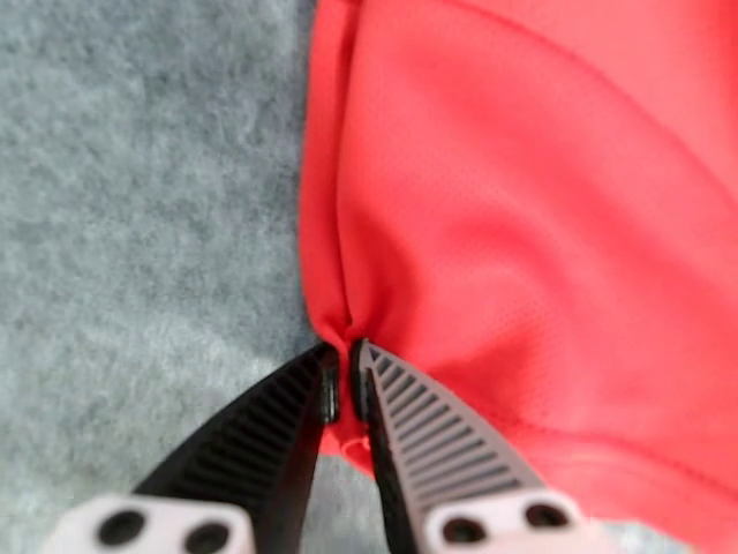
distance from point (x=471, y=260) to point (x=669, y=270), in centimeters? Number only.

5.3

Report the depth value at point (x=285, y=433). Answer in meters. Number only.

0.098

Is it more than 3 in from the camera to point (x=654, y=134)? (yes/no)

yes

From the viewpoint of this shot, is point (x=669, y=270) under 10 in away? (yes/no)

yes

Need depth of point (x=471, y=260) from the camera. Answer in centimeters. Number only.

13.3

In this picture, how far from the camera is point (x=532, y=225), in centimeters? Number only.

13.2

